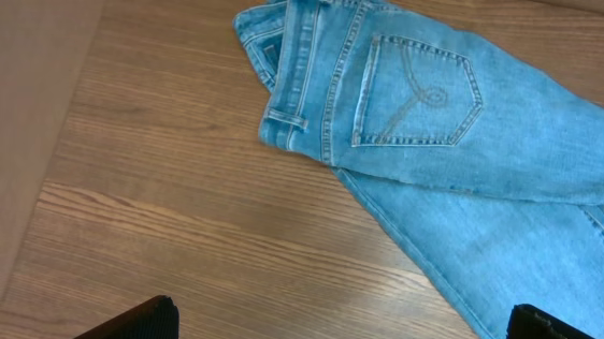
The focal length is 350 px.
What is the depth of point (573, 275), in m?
0.406
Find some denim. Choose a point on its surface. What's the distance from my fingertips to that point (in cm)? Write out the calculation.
Where the fingertips would meet: pixel (341, 317), depth ≈ 9.5 cm
Denim: pixel (495, 170), depth ≈ 40.7 cm
Ahead = object depth - fingertip depth = 40.7 - 9.5 = 31.2 cm
Right of the fingertips ≈ 17.7 cm
Down from the fingertips ≈ -6.2 cm
Total distance = sqrt(ahead^2 + right^2 + down^2) = sqrt(31.2^2 + 17.7^2 + (-6.2)^2) = 36.4 cm
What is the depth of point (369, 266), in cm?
42.0
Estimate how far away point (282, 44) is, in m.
0.424
